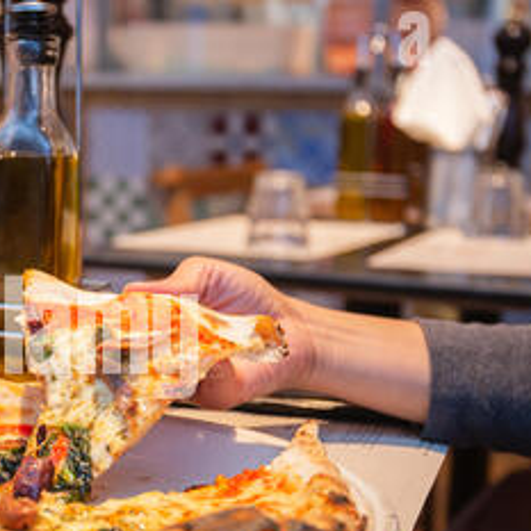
Determine whether the pizza slice at 115,377 is narrower than 0.04 metres.
A) Yes
B) No
B)
